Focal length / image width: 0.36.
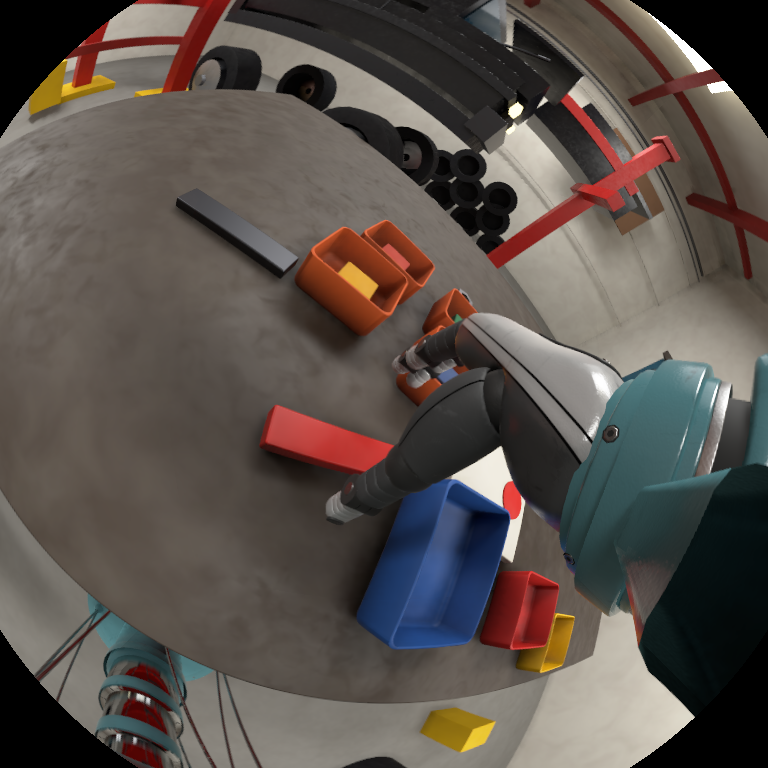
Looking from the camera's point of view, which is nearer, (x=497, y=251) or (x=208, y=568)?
(x=208, y=568)

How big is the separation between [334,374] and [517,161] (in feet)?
17.824

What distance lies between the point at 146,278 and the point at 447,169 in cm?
479.3

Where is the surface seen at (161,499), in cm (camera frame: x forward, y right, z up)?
(11.7, -13.4, -6.9)

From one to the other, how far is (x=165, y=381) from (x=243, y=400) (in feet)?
0.193

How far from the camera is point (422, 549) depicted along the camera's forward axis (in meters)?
0.155

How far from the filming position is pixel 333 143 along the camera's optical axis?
443mm

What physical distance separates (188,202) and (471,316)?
0.278 metres

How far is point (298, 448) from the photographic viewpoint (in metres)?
0.169

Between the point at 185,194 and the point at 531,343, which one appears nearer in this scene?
the point at 531,343

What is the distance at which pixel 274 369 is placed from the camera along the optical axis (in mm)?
199

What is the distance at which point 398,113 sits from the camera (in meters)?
3.351

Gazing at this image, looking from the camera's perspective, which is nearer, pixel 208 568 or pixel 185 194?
pixel 208 568

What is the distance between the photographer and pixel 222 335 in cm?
18.0

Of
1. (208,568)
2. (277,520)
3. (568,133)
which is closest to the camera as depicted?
(208,568)

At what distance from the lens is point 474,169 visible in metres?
3.184

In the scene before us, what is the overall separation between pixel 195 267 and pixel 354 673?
14.08 inches

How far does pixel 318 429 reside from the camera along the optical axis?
18.3 centimetres

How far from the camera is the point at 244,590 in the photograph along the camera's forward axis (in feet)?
0.405

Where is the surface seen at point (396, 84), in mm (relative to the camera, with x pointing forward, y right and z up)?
(1046, 84, 2006)

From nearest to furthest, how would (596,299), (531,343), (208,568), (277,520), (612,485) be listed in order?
(612,485) → (531,343) → (208,568) → (277,520) → (596,299)

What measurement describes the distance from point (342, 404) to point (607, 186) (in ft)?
11.237

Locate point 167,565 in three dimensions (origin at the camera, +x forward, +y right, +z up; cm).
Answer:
(10.1, -12.9, -10.8)
